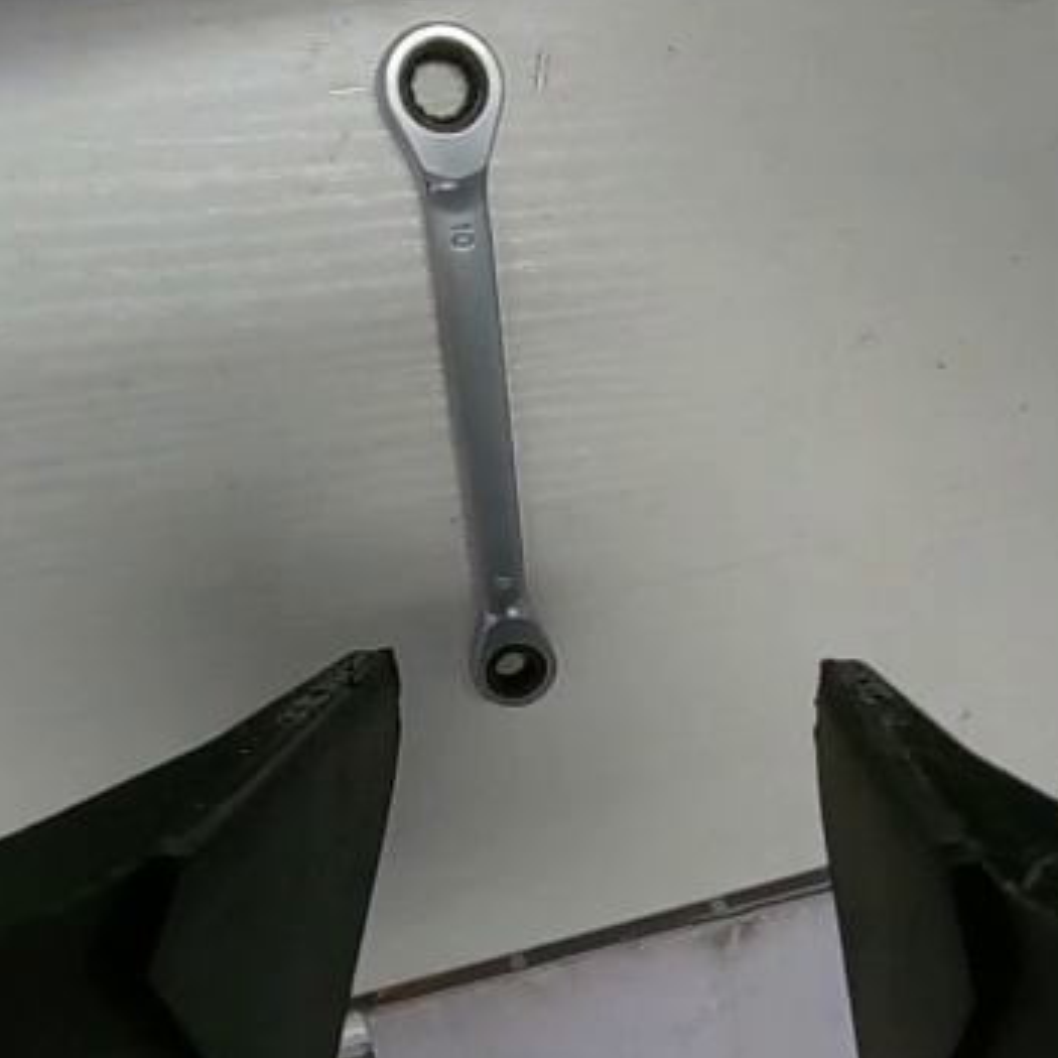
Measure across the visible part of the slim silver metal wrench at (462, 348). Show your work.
Actual size ≈ 13.6 cm
Edge pixels: (433, 22), (494, 702)
Apparent size = √((494 − 433)² + (702 − 22)²) = 683 px
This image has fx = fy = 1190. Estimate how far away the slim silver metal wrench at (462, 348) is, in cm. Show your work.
Distance from the camera = focal length × actual size / apparent size = 1190 × 13.6 / 683 = 23.7 cm
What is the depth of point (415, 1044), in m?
0.294
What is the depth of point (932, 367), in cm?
27.1
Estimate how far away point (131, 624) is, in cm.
23.6
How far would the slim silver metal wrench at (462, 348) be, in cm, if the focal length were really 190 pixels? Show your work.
Distance from the camera = focal length × actual size / apparent size = 190 × 13.6 / 683 = 3.8 cm
